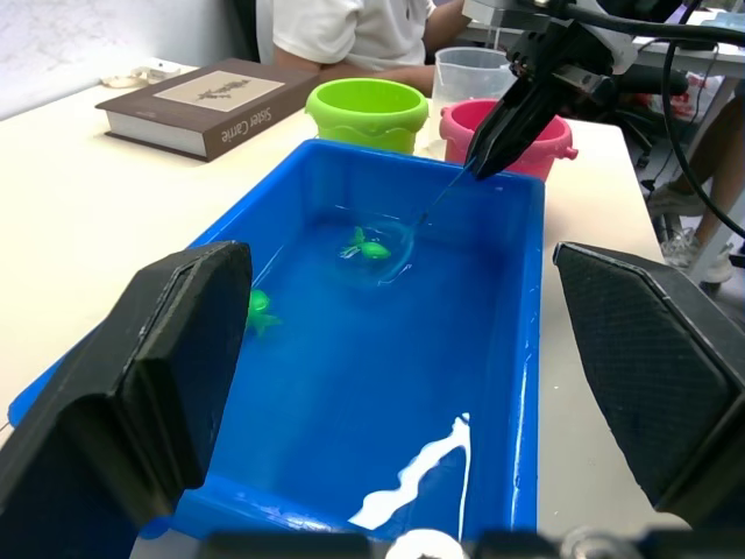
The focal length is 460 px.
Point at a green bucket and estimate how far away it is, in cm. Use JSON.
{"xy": [374, 101], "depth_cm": 47.2}
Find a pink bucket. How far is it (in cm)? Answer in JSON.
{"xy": [469, 111], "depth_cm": 42.9}
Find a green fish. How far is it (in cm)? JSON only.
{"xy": [374, 250], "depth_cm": 35.0}
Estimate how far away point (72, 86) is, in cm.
67.0
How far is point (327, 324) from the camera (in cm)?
29.2
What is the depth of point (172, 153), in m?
0.523
